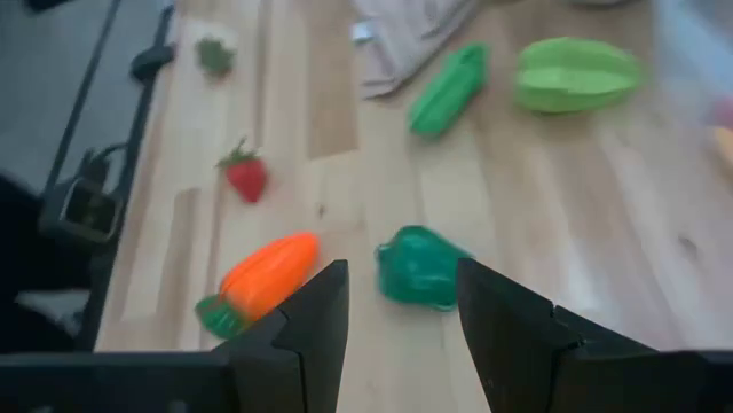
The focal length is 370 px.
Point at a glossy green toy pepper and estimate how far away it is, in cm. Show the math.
Position in the image: (418, 257)
Edges: (408, 302), (430, 230)
Size in the image = √((430 − 408)² + (302 − 230)²) = 75 px
True size ≈ 4.2 cm
Distance from the camera = focal length × true size / size in the image = 370 × 4.2 / 75 = 20.7 cm
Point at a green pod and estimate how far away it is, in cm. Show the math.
Position in the image: (459, 80)
Edges: (433, 78), (467, 102)
Size in the image = √((467 − 433)² + (102 − 78)²) = 42 px
True size ≈ 3.1 cm
Distance from the camera = focal length × true size / size in the image = 370 × 3.1 / 42 = 27.3 cm
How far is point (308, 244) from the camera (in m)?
0.26
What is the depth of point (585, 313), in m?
0.21
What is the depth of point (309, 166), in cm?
31.1
